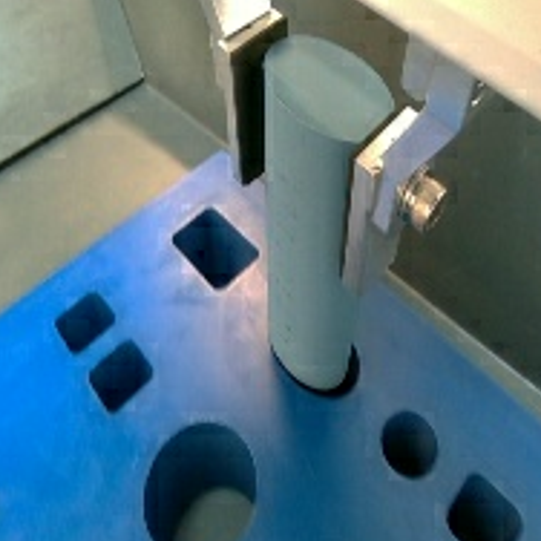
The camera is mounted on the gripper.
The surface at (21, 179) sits 0.360 m from the camera.
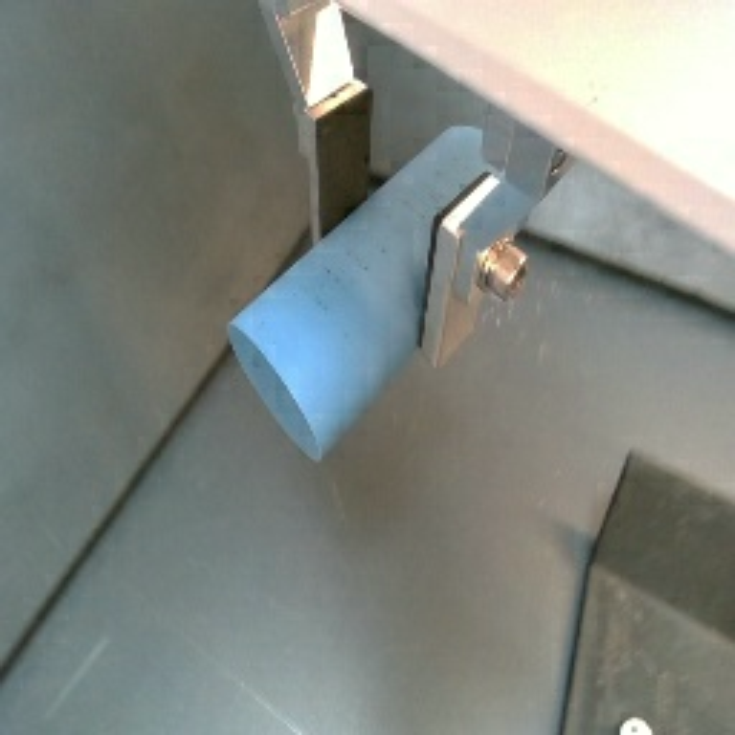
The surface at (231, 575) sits 0.206 m from the camera.
